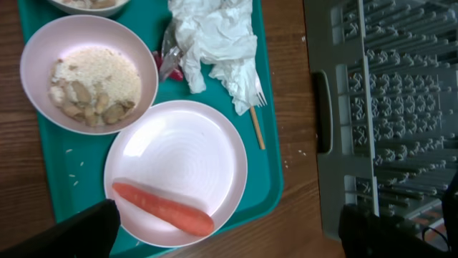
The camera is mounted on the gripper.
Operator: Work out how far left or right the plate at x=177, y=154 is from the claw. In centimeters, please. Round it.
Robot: Probably 7 cm to the left.
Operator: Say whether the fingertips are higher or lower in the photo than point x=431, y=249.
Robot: In the photo, the fingertips appear higher than point x=431, y=249.
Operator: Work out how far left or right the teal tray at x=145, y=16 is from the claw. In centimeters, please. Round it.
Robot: Probably 11 cm to the left.
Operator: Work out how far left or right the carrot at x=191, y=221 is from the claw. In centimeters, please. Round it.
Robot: Probably 5 cm to the left.
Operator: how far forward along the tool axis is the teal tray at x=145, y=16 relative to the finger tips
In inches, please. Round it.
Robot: About 10 in along the axis.
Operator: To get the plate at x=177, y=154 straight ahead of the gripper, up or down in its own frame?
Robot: Shift down.
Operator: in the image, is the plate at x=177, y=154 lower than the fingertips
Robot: No.
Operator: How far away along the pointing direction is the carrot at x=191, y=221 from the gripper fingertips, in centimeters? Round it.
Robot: Something like 14 cm.
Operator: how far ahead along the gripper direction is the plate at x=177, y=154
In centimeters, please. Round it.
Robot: Still 19 cm.
